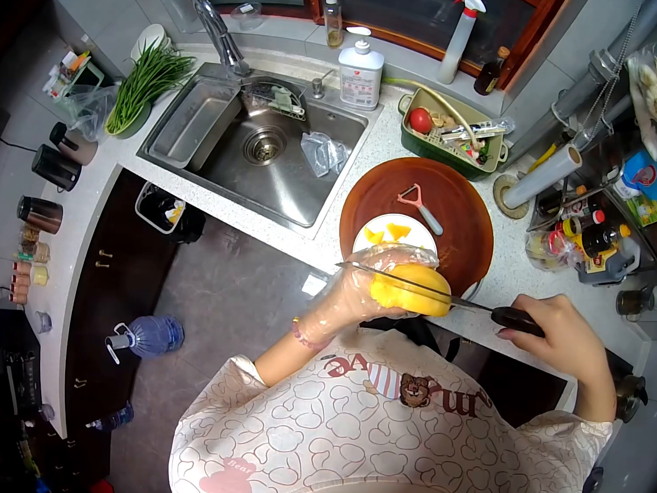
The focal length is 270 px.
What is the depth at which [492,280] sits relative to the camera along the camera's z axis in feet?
2.088

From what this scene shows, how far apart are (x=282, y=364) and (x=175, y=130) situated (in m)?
0.967

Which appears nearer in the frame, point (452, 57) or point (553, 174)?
point (553, 174)

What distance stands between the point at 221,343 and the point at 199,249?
57.0 cm

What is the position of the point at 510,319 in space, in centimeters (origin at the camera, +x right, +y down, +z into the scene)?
(16.4, 6.5, 19.6)

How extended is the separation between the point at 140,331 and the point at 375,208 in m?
1.280

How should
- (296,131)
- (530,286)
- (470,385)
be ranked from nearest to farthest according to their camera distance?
(470,385), (530,286), (296,131)

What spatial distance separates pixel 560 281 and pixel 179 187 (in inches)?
48.50

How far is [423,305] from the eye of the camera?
26.3 cm

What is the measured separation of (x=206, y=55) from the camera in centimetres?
82.6

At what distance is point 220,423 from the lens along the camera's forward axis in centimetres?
19.4

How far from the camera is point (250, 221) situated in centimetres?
70.0

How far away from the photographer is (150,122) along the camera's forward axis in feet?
2.633

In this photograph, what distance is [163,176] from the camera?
74.5 centimetres

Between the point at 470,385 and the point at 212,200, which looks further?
the point at 212,200

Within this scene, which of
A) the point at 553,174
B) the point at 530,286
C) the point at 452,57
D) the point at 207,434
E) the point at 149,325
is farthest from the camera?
the point at 149,325

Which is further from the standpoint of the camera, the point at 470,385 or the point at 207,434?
the point at 470,385

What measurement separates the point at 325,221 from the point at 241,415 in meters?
0.532

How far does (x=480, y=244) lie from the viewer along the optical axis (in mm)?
614

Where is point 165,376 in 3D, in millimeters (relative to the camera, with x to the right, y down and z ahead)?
(-1034, 809, 1317)

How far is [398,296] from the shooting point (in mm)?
266

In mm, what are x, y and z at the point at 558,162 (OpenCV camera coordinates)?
(523, -198, 424)

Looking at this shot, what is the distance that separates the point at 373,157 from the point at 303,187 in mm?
316
